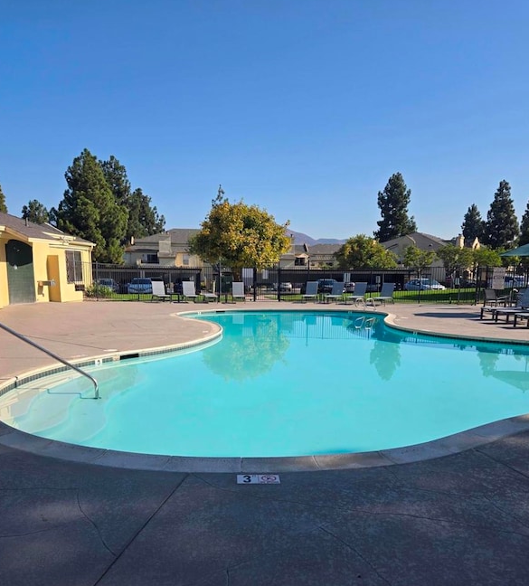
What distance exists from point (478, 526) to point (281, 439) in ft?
10.8

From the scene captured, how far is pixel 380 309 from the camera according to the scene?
17201 mm

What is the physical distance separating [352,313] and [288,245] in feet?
32.2

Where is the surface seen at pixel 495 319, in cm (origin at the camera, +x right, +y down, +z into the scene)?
(770, 89, 1392)

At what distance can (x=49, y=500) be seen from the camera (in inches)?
111

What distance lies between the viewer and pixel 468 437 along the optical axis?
3995mm

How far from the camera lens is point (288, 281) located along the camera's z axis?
39.3 m

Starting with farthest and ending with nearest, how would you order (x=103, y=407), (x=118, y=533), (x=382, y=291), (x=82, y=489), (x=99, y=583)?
(x=382, y=291) > (x=103, y=407) > (x=82, y=489) > (x=118, y=533) > (x=99, y=583)

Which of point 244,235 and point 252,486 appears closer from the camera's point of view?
point 252,486

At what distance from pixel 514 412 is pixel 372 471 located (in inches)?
183

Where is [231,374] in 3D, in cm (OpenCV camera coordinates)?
(-71, 174, 878)

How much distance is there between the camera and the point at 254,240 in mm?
23325

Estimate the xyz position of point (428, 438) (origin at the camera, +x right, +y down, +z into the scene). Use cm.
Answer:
(225, 199, 569)

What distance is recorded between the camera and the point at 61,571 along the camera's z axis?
2.13m

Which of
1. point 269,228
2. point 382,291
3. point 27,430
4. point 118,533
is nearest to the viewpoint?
point 118,533

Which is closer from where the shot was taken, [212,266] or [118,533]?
[118,533]

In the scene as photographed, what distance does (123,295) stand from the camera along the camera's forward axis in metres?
26.0

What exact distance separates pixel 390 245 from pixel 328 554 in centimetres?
5415

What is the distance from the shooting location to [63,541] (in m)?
2.37

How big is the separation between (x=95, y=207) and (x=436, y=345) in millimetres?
30478

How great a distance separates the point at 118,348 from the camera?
896cm

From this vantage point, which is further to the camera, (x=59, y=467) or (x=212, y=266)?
(x=212, y=266)

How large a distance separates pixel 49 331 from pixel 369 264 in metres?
29.0
